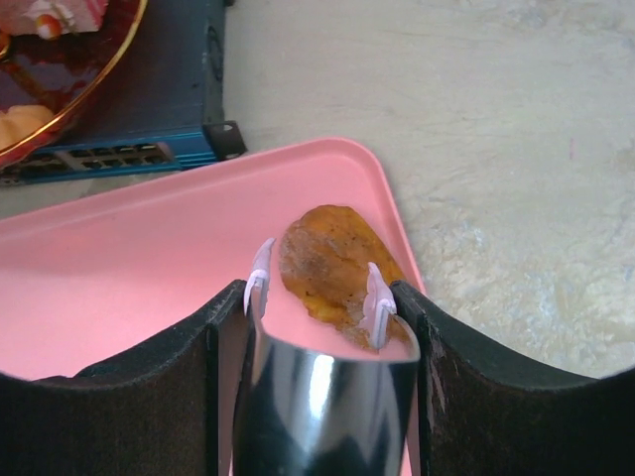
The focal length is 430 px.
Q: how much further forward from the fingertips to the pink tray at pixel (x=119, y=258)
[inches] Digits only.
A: 3.1
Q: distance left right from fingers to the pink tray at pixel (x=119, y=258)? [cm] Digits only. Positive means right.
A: -12.7
